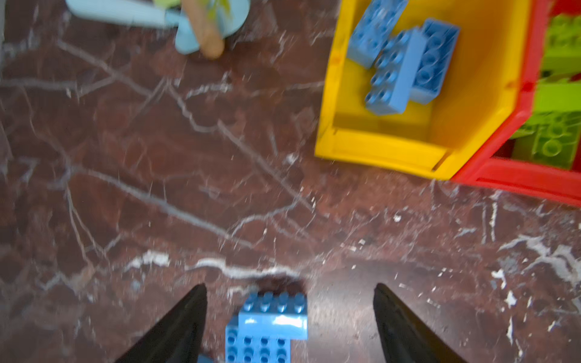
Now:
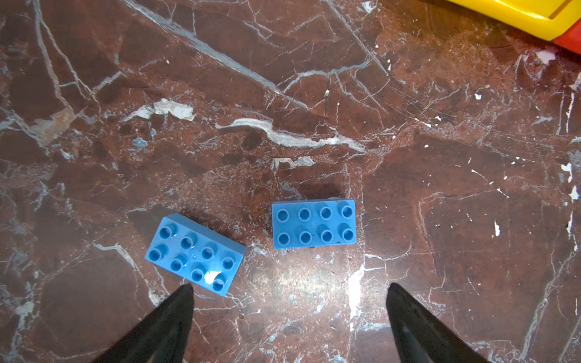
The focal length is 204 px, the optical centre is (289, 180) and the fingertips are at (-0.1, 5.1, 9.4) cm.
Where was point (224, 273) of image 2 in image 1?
out of view
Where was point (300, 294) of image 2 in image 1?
out of view
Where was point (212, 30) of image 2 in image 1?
[177, 196]
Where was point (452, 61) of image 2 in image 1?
[369, 191]
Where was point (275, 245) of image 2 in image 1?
out of view
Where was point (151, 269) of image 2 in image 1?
out of view
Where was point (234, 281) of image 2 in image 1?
out of view
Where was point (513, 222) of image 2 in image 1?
[447, 330]
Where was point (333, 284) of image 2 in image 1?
out of view
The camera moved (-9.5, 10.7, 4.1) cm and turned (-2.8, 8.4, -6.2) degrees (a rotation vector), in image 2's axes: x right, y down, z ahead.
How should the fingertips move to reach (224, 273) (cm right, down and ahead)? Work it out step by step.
Match in image 1: out of view, so can't triangulate
Estimated depth ≈ 15.0 cm
Right of the camera ≈ -4.8 cm
Down from the camera ≈ 6.4 cm
Offset = (right, down, depth) − fingertips = (-4.8, 6.4, 15.0) − (-0.1, 5.1, 9.4) = (-4.7, 1.3, 5.6) cm
If I closed now, would that point be between the fingertips? no
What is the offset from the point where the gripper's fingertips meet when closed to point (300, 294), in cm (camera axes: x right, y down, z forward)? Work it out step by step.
Match in image 1: out of view, so can't triangulate
Estimated depth ≈ 17.3 cm
Right of the camera ≈ 1.0 cm
Down from the camera ≈ 9.0 cm
Offset = (right, down, depth) − fingertips = (1.0, 9.0, 17.3) − (-0.1, 5.1, 9.4) = (1.1, 3.9, 7.9) cm
If I closed now, would that point be between the fingertips? no
